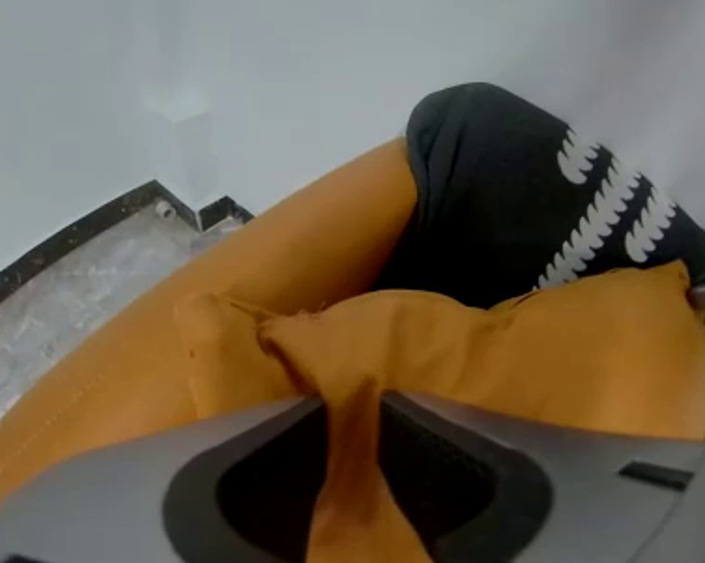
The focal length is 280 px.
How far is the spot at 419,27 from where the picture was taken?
Approximately 30.5 cm.

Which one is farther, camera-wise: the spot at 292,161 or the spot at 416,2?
The spot at 292,161 is further.

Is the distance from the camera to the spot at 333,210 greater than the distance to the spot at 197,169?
No

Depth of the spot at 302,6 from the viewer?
I'd estimate 34.5 cm.

